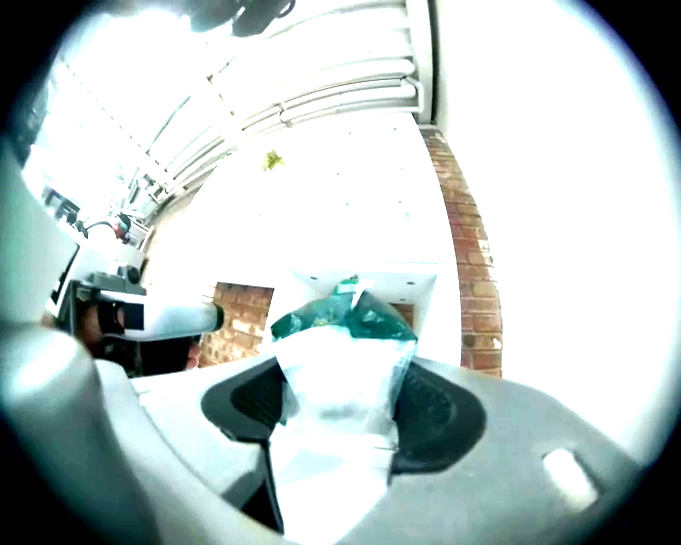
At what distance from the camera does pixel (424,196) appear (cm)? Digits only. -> 31.3
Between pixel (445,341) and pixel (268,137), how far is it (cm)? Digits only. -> 189.7
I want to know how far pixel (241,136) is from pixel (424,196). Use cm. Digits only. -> 183.0
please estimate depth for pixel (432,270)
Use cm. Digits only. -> 22.7
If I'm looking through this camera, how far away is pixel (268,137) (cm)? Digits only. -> 119.6
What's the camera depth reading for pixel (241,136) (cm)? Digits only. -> 113.9
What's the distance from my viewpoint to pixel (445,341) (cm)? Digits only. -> 18.7
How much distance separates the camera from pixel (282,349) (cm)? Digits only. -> 7.8
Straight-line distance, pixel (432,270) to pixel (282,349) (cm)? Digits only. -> 23.0
